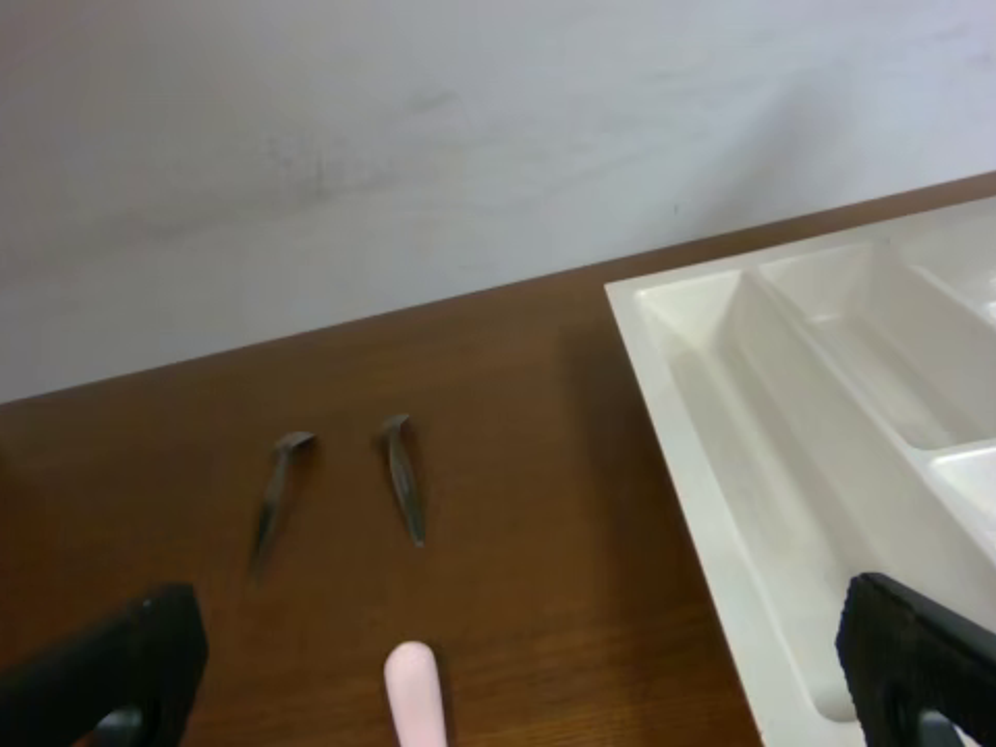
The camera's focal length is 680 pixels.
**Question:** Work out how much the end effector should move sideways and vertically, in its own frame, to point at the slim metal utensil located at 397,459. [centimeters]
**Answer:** 8cm to the left and 16cm down

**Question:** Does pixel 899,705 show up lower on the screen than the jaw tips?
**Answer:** yes

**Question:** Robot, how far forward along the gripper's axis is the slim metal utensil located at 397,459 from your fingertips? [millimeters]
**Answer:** 289mm

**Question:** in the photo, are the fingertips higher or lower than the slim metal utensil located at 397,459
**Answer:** lower

